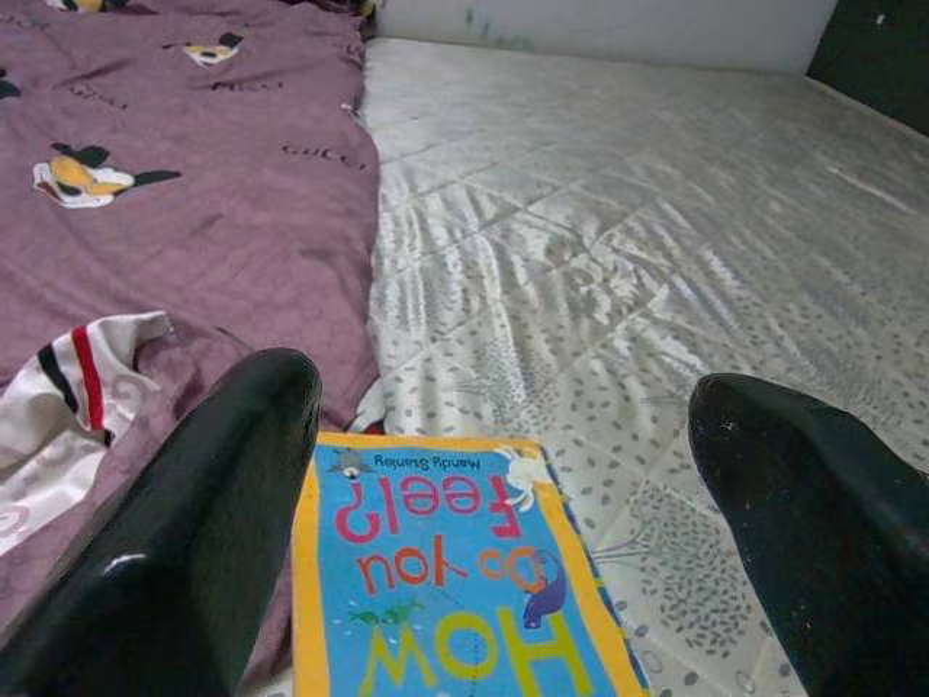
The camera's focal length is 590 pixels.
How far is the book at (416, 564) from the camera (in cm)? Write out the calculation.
Real span ≈ 16.5 cm
Edges: (293, 564), (591, 564)
Apparent span = 591 - 293 = 298 px
Distance from the camera = focal length × real span / apparent span = 590 × 16.5 / 298 = 32.7 cm
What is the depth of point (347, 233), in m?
0.565
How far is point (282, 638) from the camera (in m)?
0.275
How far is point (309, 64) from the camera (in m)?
0.930
